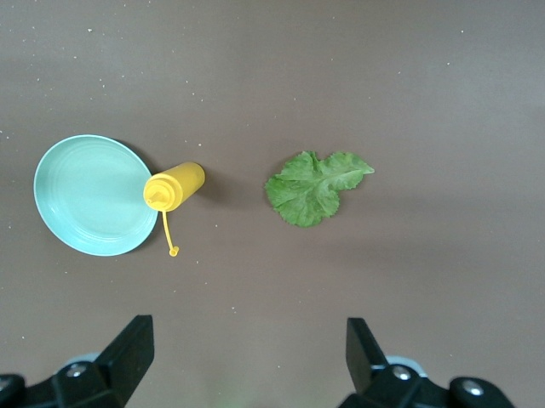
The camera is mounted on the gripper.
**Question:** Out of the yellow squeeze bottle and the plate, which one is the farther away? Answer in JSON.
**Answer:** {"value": "plate"}

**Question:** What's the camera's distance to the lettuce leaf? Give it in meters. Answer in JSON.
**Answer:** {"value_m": 0.531}

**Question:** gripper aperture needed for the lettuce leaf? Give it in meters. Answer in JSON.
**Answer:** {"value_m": 0.102}

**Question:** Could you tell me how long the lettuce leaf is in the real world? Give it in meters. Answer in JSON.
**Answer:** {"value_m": 0.146}

